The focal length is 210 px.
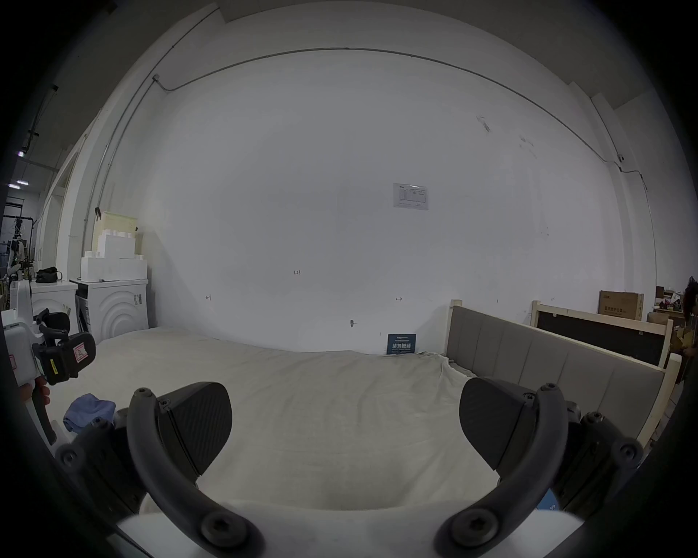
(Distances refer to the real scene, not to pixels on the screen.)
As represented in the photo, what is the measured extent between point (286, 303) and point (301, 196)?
66.0 centimetres

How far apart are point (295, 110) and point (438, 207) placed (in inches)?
49.39

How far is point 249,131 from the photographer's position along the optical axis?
117.2cm

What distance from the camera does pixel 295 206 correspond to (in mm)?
1187

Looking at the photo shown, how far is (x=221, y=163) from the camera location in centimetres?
117.9

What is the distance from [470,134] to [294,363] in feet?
6.537

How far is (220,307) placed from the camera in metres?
1.197

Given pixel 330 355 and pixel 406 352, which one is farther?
pixel 406 352

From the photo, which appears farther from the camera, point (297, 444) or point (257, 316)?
point (257, 316)

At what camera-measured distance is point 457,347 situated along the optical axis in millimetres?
956

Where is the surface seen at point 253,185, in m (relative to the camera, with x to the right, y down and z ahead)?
(-0.631, -0.621, 1.183)

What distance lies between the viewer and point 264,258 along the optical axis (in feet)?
3.918

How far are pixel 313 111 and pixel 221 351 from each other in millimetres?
1694

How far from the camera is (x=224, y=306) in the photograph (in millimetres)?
1197

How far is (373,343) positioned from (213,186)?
1.545 m

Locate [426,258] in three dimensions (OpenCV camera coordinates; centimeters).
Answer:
(46.9, -12.7, 119.6)

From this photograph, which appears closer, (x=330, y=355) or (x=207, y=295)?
(x=330, y=355)

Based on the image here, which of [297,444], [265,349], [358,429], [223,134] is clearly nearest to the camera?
[297,444]

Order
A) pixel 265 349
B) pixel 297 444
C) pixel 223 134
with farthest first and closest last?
pixel 223 134 > pixel 265 349 > pixel 297 444

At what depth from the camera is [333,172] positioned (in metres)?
1.182

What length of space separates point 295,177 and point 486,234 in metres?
1.323

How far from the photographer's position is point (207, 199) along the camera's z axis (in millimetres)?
1186

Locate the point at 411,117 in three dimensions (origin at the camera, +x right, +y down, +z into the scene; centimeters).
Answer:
(45.6, -119.8, 117.1)
